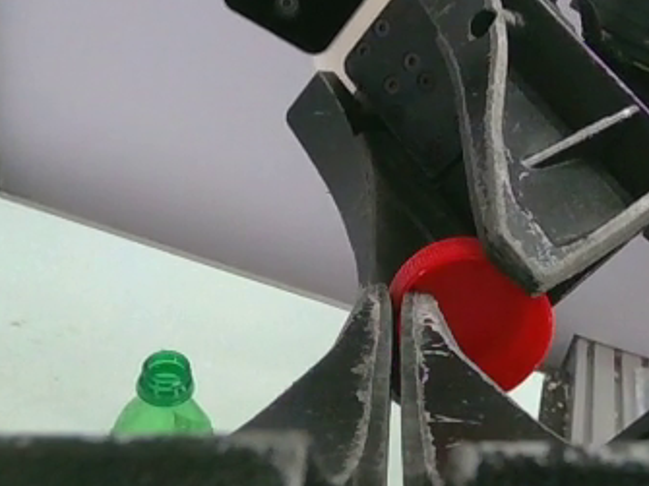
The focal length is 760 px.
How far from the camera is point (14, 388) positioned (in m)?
0.636

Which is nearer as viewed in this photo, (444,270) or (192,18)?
(444,270)

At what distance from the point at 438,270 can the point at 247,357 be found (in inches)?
22.84

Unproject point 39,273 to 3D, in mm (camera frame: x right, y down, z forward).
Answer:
(-275, 29, 771)

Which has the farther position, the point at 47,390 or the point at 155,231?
the point at 155,231

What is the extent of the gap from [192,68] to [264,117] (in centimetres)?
9.2

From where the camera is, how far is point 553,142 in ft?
0.602

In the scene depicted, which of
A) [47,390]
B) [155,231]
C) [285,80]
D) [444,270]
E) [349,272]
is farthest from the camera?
[155,231]

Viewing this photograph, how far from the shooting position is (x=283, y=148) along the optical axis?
0.829 m

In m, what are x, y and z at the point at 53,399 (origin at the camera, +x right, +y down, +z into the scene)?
(-0.214, 0.124, 0.631)

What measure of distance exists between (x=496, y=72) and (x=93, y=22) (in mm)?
749

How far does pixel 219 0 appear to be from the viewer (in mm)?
780

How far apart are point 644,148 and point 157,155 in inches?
29.69

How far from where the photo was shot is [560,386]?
0.757 metres

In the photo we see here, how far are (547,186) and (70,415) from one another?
539mm

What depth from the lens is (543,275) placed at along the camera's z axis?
0.140 metres

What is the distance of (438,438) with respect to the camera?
3.13 inches

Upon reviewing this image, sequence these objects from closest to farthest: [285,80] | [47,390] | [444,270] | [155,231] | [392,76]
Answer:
[444,270]
[392,76]
[47,390]
[285,80]
[155,231]

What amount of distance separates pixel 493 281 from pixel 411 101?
0.339ft

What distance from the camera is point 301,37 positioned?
0.262 m

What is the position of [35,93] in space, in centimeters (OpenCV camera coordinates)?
(-33.0, -17.3, 90.3)

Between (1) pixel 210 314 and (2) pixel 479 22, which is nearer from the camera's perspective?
(2) pixel 479 22

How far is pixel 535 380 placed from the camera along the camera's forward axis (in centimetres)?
74.0
